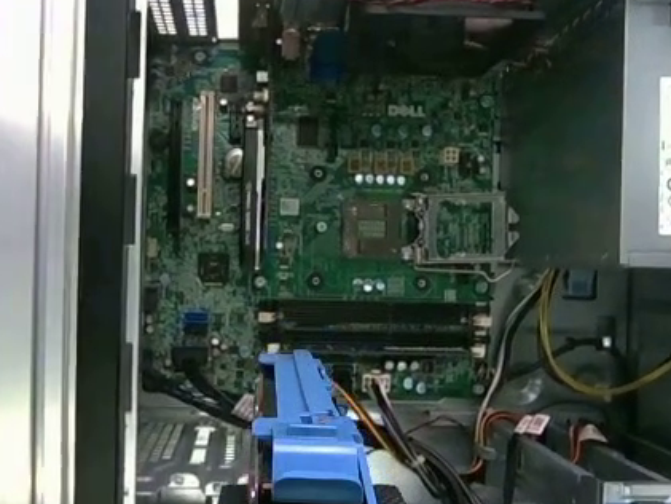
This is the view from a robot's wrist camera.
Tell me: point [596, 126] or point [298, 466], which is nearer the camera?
point [298, 466]
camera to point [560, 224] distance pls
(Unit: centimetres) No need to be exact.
38
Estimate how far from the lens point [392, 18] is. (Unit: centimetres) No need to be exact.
32
